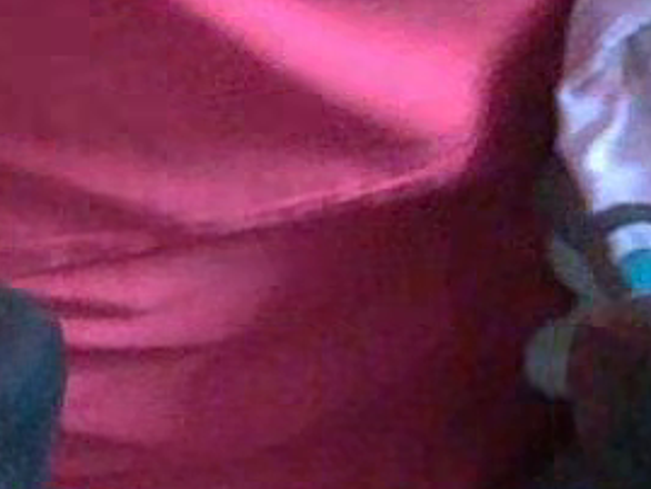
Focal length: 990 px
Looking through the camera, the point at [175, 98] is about 24.2 centimeters away.
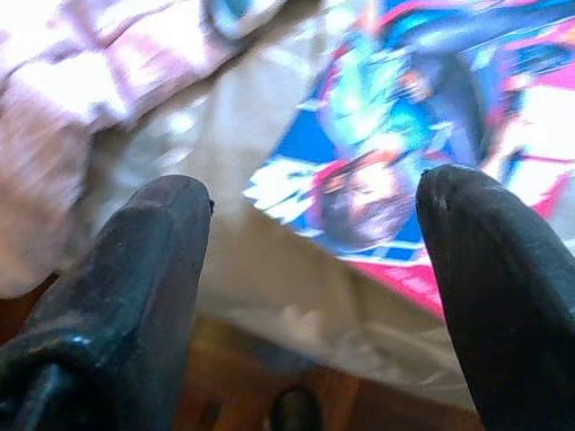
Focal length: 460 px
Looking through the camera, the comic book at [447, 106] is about 25.0 centimeters away.
